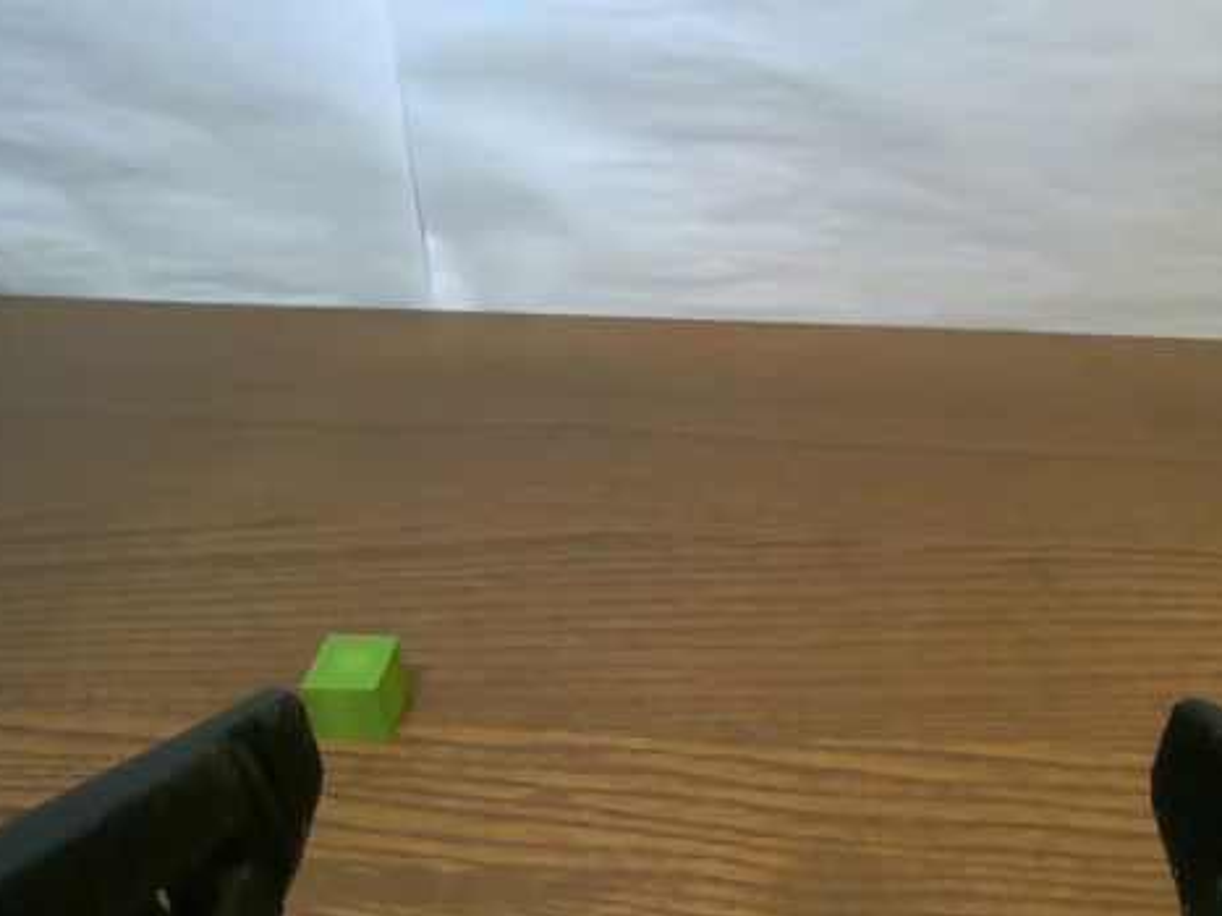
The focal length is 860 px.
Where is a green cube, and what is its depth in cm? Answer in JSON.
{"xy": [354, 681], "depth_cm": 29.6}
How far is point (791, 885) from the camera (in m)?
0.264
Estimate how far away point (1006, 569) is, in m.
0.398
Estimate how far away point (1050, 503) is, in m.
0.445
